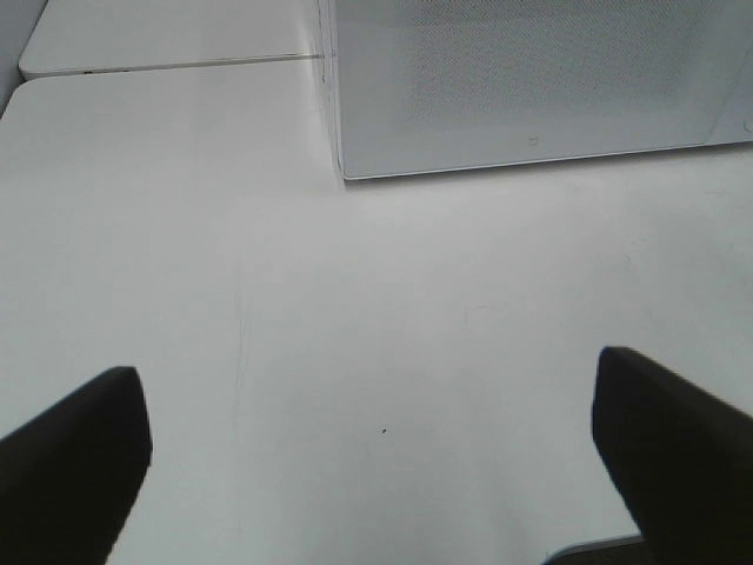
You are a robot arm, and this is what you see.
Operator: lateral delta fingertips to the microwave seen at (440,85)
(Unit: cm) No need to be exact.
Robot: Right by 6 centimetres
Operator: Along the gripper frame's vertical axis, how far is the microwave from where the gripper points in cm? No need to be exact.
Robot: Up by 4 centimetres
